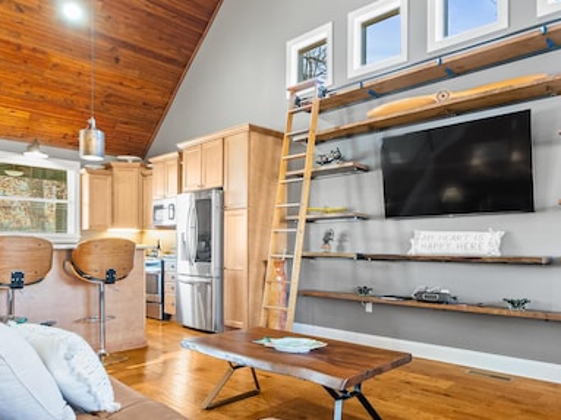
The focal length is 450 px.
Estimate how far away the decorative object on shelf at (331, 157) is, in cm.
478.1
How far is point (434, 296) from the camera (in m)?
3.885
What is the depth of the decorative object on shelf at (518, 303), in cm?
347.9
